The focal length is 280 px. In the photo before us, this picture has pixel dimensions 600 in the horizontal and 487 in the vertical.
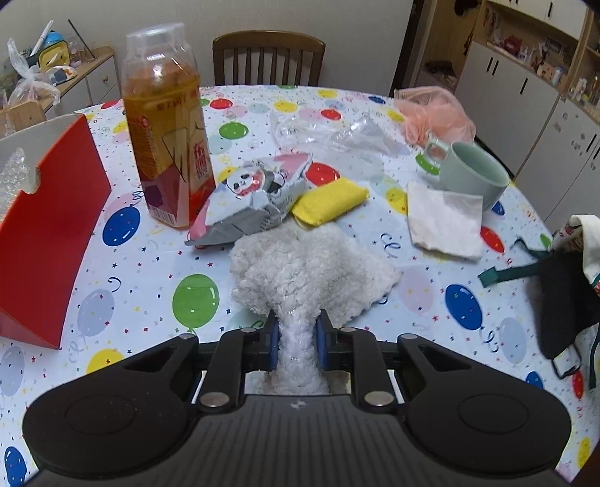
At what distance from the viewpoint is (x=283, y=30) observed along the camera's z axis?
876mm

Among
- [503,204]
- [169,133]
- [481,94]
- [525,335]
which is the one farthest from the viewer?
[481,94]

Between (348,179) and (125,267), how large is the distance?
0.856 ft

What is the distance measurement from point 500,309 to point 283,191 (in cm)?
25.0

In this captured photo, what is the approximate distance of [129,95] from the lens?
5.91 inches

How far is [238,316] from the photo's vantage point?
208 millimetres

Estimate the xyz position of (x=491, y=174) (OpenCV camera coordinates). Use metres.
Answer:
(0.250, -0.097, 0.290)

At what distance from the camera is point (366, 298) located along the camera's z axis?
214 mm

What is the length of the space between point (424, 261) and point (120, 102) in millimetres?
607

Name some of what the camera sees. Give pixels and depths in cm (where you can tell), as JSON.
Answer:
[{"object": "table", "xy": [158, 259], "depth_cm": 23.0}, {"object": "clear bottle", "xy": [165, 124]}]

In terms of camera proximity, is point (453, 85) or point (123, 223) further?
point (453, 85)

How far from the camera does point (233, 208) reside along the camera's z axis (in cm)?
20.7

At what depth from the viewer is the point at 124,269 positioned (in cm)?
21.8

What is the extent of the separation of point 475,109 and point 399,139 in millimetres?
2144

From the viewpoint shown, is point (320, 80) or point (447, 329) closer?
point (447, 329)

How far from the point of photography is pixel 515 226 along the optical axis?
1.056 feet

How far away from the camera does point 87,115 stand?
15.86 inches

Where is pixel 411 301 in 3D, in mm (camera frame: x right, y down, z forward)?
(100, 46, 231)
